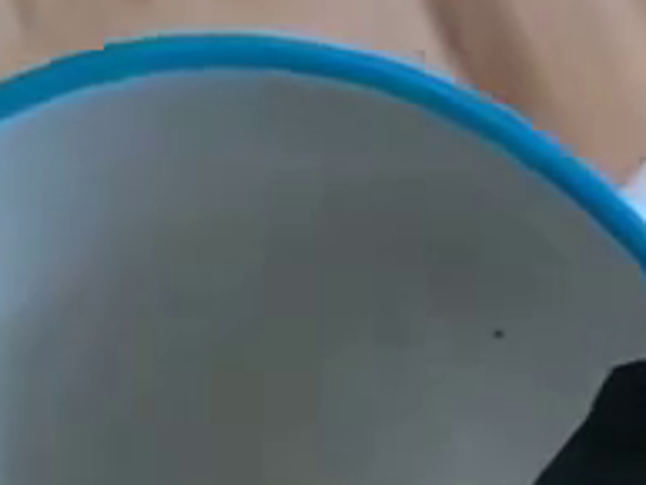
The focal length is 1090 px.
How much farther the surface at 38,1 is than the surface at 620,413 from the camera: 16.4 cm.
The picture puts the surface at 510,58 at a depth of 23.0 cm.
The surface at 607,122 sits 22.2 cm from the camera.
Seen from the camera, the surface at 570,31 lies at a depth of 22.9 cm.
